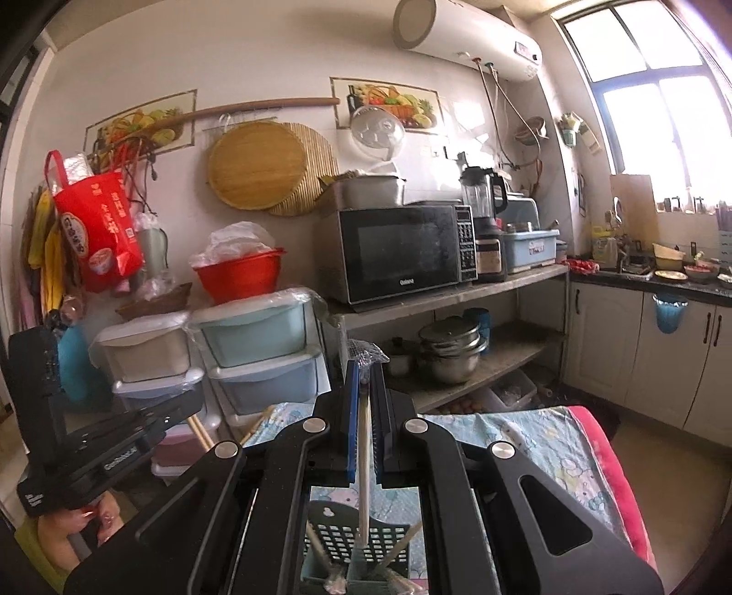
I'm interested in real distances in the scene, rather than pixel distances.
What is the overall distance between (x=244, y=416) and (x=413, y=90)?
1581mm

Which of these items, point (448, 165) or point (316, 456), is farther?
point (448, 165)

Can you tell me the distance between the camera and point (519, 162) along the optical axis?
1374 millimetres

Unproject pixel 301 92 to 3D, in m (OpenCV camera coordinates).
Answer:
(-0.263, -0.890, 0.935)

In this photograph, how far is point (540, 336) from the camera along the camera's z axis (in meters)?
1.222

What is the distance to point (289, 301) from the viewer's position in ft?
2.298

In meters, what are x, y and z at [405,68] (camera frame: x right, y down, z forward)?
(0.219, -1.206, 1.078)

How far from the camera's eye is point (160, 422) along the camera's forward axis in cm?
14.0

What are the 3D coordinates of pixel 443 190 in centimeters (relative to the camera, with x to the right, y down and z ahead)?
(38.2, -53.2, 123.7)

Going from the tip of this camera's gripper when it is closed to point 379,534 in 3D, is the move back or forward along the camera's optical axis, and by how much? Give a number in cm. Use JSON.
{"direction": "forward", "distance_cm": 10.5}

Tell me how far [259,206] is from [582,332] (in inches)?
62.07

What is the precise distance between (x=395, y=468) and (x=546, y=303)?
1.574 m

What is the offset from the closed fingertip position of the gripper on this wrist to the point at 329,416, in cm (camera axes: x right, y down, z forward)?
(-1.3, 0.3, -4.0)

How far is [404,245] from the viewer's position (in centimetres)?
80.3

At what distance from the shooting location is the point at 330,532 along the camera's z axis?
0.244m

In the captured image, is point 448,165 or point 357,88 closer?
point 357,88

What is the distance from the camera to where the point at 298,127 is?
0.941 meters

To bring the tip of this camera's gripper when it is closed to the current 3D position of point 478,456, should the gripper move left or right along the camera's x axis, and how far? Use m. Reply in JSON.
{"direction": "right", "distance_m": 0.033}

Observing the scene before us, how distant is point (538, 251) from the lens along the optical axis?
1089 mm

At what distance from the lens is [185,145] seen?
2.651 ft

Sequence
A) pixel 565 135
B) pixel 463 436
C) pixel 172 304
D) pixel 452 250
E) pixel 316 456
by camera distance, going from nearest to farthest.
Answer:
pixel 316 456, pixel 463 436, pixel 172 304, pixel 452 250, pixel 565 135

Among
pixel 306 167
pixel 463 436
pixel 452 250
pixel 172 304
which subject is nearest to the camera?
pixel 463 436

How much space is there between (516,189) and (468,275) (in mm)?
965

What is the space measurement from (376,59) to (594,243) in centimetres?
164.5

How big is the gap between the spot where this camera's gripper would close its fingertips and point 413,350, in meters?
1.007

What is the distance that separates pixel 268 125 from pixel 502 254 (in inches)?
40.02
